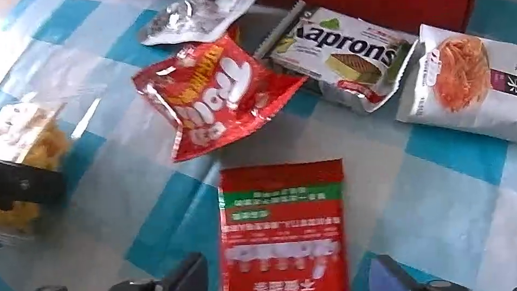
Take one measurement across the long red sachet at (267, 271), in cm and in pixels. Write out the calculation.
Physical size ≈ 5.2 cm
Edge pixels: (222, 274), (347, 266)
Size in pixels = √((347 - 222)² + (274 - 266)²) = 125 px
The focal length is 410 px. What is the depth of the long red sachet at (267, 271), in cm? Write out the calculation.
Depth = focal length · physical size / size in pixels = 410 · 5.2 / 125 = 17.1 cm
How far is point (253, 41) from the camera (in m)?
0.25
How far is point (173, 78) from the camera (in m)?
0.22
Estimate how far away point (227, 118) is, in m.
0.21
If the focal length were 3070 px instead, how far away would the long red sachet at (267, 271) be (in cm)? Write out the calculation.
Depth = focal length · physical size / size in pixels = 3070 · 5.2 / 125 = 127.7 cm
